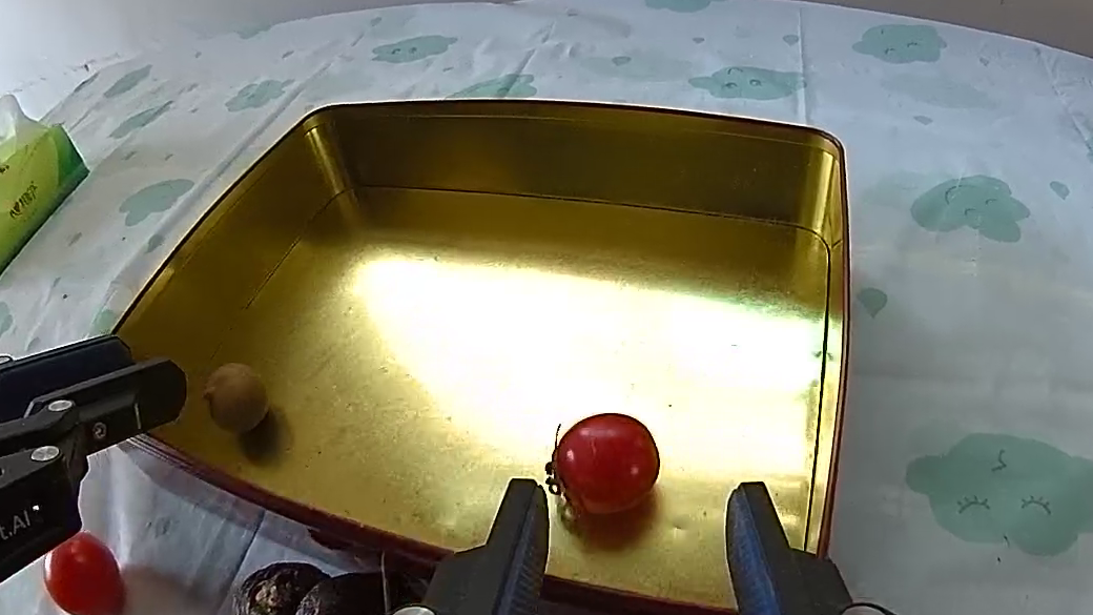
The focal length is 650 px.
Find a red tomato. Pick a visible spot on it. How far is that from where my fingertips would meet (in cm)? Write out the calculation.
Where the fingertips would meet: pixel (642, 513), depth ≈ 12.9 cm
Red tomato: pixel (606, 464), depth ≈ 16.8 cm
Ahead = object depth − fingertip depth = 16.8 − 12.9 = 3.9 cm
Right of the fingertips ≈ -0.9 cm
Down from the fingertips ≈ -0.2 cm
Total distance = √(ahead² + right² + down²) = √(3.9² + (-0.9)² + (-0.2)²) = 4.0 cm
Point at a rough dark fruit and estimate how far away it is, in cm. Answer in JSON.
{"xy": [337, 606], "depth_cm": 13.4}
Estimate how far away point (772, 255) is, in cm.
24.9
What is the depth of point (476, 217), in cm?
27.5
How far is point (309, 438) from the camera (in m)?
0.203
